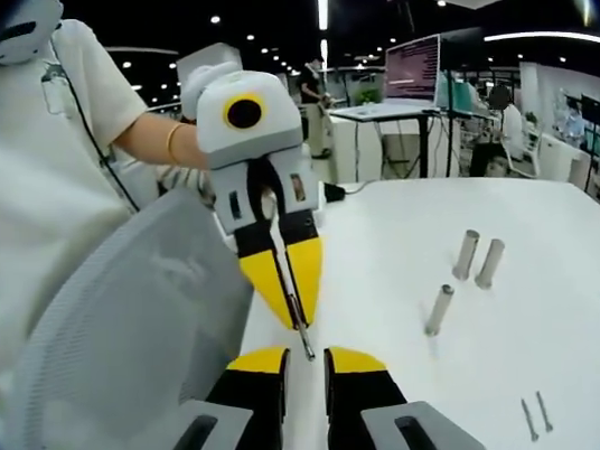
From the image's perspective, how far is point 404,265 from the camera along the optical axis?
0.968 ft

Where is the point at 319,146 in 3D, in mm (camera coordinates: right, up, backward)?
(321, 1304, -3757)

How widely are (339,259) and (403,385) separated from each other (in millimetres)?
197

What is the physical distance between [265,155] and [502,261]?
354 millimetres

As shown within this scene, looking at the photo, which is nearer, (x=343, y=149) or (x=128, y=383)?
(x=128, y=383)

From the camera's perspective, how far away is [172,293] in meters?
0.22

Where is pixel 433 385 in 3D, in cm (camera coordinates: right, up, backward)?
(12.0, -14.0, -15.0)

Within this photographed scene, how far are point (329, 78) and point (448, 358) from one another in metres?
5.52

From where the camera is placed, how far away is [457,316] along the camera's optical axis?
207 mm

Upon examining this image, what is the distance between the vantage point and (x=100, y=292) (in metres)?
0.15

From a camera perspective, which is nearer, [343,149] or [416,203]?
[416,203]

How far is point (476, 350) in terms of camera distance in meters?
0.16

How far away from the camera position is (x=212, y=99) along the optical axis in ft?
0.43

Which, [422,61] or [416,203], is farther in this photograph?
[422,61]

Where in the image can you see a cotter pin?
(305, 344)

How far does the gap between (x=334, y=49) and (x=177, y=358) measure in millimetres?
5886

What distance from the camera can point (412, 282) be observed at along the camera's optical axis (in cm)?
26.6

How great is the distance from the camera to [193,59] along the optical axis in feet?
11.05
